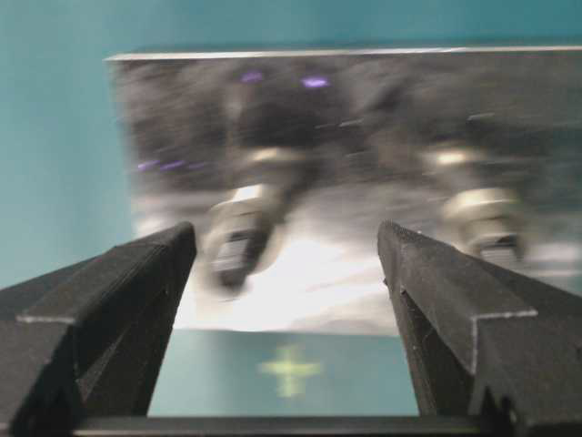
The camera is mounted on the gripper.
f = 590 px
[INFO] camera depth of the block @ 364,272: 8.1 in.
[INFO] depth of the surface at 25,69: 8.5 in.
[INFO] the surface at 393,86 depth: 7.2 in.
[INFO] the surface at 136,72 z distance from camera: 7.5 in.
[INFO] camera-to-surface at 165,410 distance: 10.7 in.
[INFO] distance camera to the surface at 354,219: 7.9 in.
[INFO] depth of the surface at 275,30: 7.9 in.
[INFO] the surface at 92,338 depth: 3.9 in.
